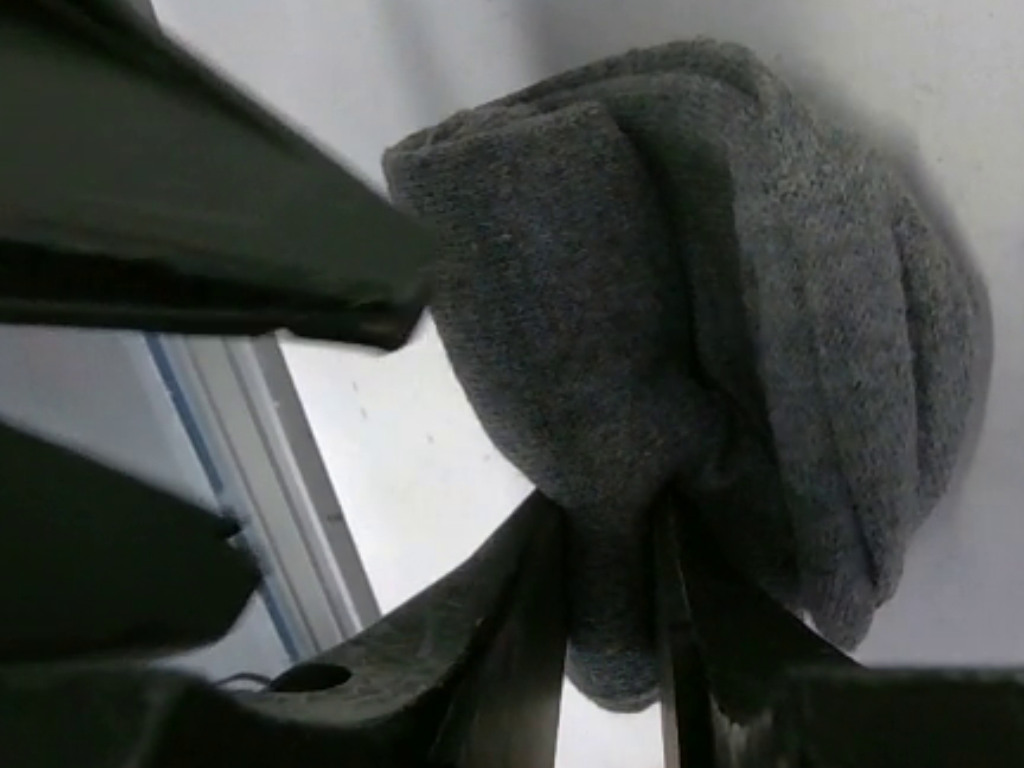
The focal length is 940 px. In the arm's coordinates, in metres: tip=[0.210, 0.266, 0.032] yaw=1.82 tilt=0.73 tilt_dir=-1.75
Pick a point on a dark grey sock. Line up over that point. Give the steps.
Dark grey sock: at (698, 295)
Where the gripper would land: (693, 437)
Error right in the picture ≈ 0.010 m
Error up in the picture ≈ 0.038 m
Picture right, in the arm's axes = (cos(yaw), sin(yaw)) = (cos(1.82), sin(1.82)) = (-0.247, 0.969)
Picture up, in the arm's axes = (-sin(yaw), cos(yaw)) = (-0.969, -0.247)
Move = error right × picture right + error up × picture up = 0.010 × (-0.247, 0.969) + 0.038 × (-0.969, -0.247) = (-0.039, 0.000) m
New position = tip + move = (0.210, 0.266) + (-0.039, 0.000) = (0.171, 0.266) m
Length of the move = √((-0.039)² + 0.000²) = 0.039 m
Lined up before moving (within 0.02 m)? 0.039 ≥ 0.02, so no
